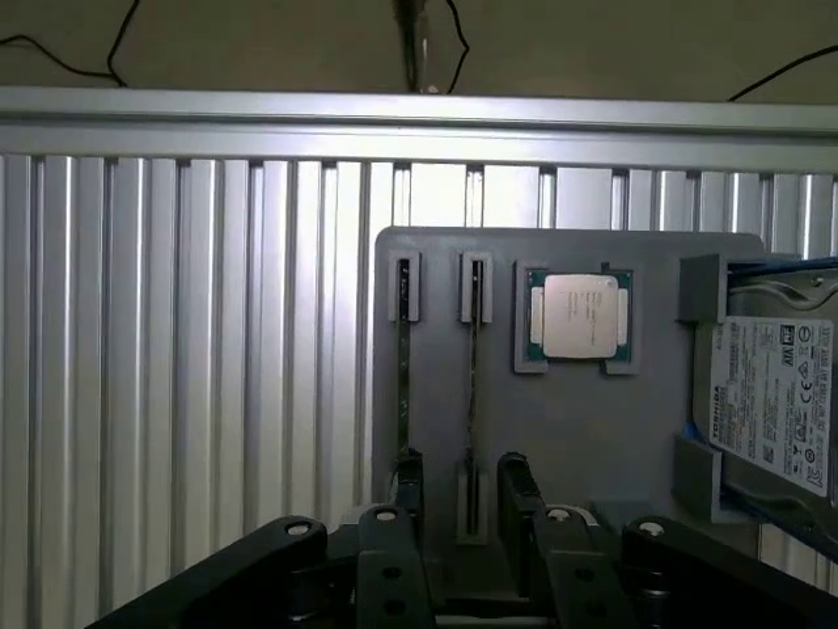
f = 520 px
(1) For a two-finger grasp, how wide is the square silver processor at (580, 315)?
A: 1.2 centimeters
B: 2.1 centimeters
C: 3.8 centimeters
Solution: C
(2) How far away does the square silver processor at (580, 315) sit from the point where this was shot?
A: 47.2 centimeters
B: 25.9 centimeters
Solution: B
(3) depth from camera for the hard drive at (764, 393)
A: 65.1 centimeters
B: 30.5 centimeters
C: 44.6 centimeters
D: 20.9 centimeters
Solution: D
